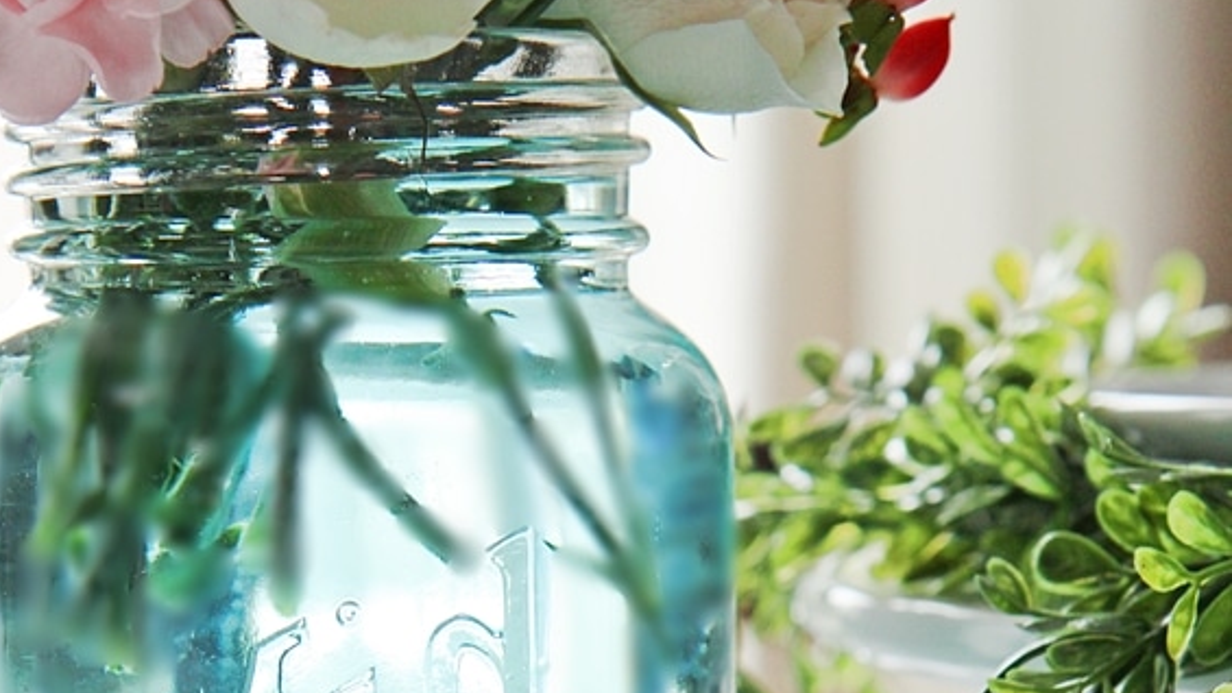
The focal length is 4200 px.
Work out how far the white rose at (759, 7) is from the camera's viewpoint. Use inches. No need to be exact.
20
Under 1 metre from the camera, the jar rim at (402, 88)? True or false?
true
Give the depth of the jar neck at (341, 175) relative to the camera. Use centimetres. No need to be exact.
52
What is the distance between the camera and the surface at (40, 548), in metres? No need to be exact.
0.54
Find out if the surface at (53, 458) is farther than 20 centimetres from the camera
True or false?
true
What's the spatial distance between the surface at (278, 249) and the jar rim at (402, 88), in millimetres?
26
